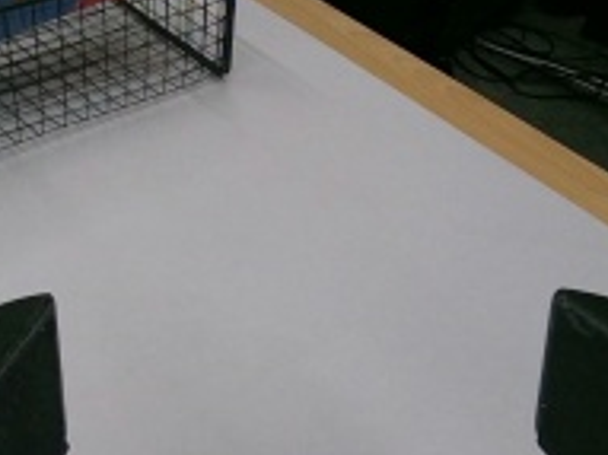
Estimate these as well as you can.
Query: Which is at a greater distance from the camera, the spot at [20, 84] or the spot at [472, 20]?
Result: The spot at [472, 20] sits farther back.
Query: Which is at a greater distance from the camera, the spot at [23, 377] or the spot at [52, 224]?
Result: The spot at [52, 224] sits farther back.
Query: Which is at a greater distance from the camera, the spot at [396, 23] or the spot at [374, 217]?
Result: The spot at [396, 23] sits farther back.
